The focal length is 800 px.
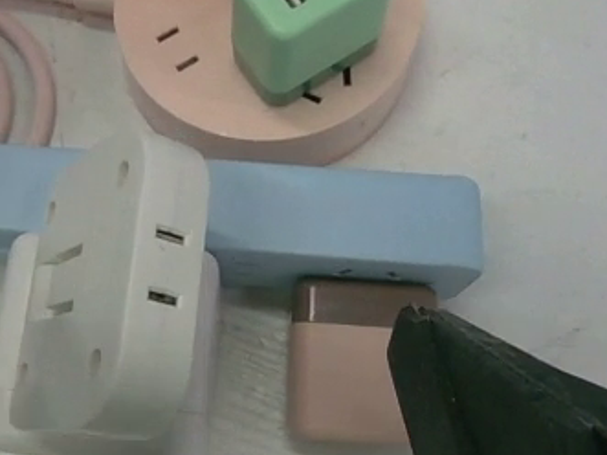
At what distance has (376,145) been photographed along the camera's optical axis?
11.04 inches

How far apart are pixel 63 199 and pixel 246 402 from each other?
99mm

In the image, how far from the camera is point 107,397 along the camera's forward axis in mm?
148

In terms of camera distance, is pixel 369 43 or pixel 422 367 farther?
pixel 369 43

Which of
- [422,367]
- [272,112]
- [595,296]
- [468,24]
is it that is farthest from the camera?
[468,24]

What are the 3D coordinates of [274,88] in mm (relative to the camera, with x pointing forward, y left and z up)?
(236, 9, 41)

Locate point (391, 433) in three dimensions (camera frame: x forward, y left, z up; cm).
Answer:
(22.3, -2.3, -5.6)

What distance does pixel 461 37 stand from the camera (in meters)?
0.296

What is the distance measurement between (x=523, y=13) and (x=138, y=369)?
0.700 feet

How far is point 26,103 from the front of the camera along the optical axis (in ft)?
0.902

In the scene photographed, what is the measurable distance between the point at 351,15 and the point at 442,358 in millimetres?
119

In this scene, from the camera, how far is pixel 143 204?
0.157m

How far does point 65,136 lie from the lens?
0.273 m

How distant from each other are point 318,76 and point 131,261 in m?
0.113

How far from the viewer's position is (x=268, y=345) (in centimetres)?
25.7

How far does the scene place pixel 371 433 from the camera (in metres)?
0.223

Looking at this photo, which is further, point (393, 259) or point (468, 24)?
point (468, 24)

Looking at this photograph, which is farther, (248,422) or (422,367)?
(248,422)

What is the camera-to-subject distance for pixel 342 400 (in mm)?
224

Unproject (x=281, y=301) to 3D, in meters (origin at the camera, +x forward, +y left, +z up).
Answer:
(0.261, 0.008, -0.024)

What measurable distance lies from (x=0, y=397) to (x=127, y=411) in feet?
0.184

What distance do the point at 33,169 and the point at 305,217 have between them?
0.253ft

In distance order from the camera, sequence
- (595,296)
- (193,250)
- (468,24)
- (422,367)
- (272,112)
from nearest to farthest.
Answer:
(422,367), (193,250), (272,112), (595,296), (468,24)
